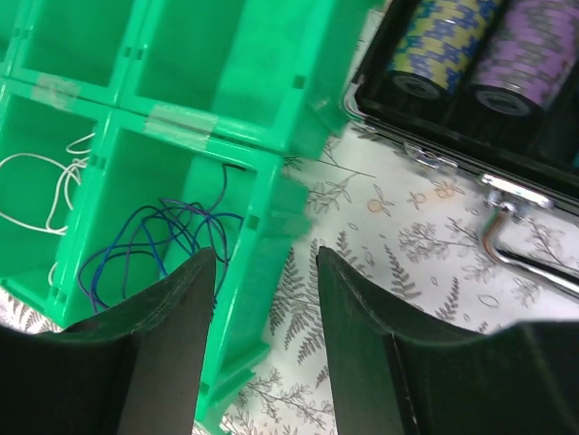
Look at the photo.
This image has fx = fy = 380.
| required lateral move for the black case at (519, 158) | right |
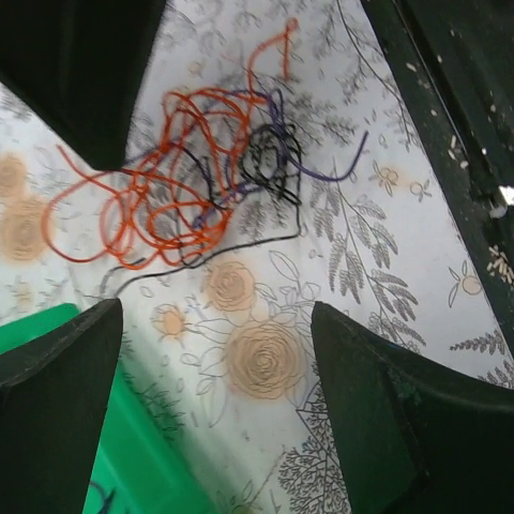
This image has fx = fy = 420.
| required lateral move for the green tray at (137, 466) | left |
